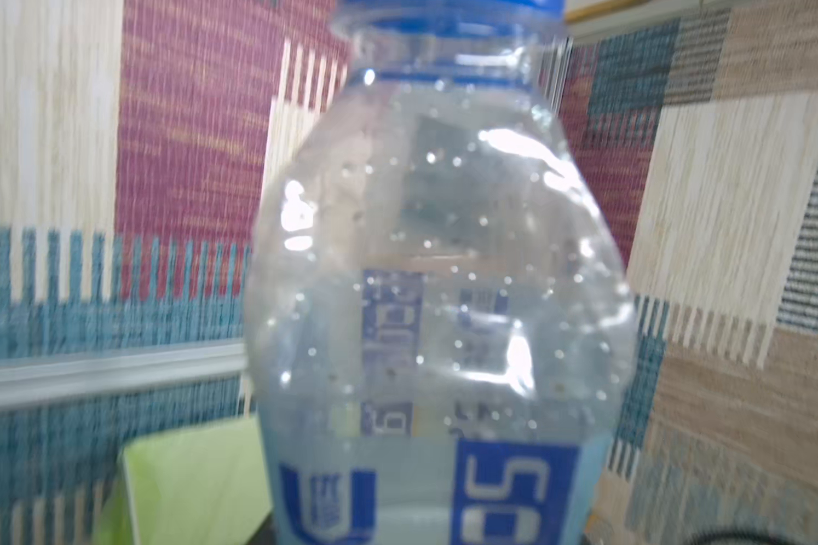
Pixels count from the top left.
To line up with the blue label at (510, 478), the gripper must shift right.
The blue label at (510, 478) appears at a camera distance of 2.2 inches.
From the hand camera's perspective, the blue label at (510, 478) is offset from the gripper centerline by 1.4 inches up.
